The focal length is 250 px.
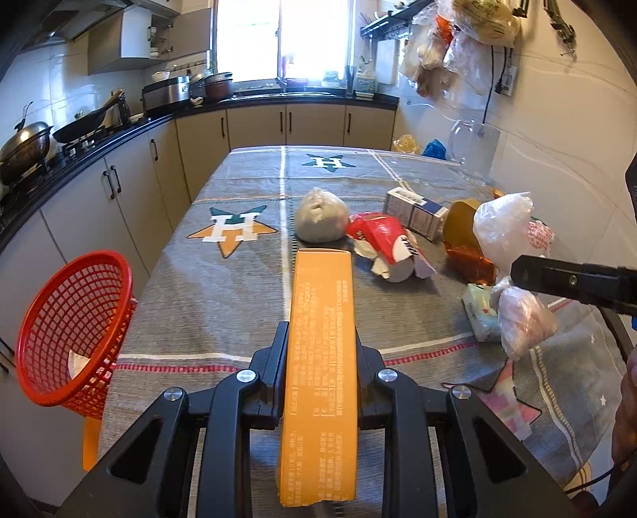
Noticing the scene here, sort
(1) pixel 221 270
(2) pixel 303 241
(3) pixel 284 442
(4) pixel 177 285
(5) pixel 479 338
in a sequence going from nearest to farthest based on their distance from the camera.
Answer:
(3) pixel 284 442, (5) pixel 479 338, (4) pixel 177 285, (1) pixel 221 270, (2) pixel 303 241

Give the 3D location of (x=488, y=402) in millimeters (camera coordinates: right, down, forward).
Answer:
(127, 102, 126)

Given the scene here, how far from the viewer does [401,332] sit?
178 mm

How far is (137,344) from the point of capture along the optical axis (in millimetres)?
147

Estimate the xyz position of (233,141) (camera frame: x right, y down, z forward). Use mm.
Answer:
(-533, -784, 1347)

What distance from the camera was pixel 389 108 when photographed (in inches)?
50.85

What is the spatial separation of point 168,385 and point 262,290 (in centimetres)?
11.0

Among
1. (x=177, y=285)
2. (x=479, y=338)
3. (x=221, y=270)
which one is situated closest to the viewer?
(x=479, y=338)

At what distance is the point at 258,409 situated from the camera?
6.8 cm

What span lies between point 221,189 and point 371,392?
35.7 cm

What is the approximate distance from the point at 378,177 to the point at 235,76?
1.929 meters

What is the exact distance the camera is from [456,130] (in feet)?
1.497

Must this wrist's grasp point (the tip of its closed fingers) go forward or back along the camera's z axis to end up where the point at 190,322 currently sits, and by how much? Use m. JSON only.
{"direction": "forward", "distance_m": 0.038}

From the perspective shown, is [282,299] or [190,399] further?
[282,299]

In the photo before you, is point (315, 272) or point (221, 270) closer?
point (315, 272)

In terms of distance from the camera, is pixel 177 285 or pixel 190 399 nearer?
pixel 190 399

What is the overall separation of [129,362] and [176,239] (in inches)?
6.03

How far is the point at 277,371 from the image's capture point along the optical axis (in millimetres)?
81

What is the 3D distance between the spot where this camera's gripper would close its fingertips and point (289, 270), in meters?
0.099

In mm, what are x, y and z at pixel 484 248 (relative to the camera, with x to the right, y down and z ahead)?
(103, -10, 125)

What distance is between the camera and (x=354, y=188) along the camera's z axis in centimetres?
37.0

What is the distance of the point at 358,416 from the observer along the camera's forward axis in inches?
2.65

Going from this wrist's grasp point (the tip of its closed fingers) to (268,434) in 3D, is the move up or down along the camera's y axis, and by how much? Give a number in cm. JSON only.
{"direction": "down", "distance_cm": 6.4}

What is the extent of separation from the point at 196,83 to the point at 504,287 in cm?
206.7

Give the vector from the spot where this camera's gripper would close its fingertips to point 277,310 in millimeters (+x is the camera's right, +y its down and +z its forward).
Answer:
(-31, 1, 57)

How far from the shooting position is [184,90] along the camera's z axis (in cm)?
111.3
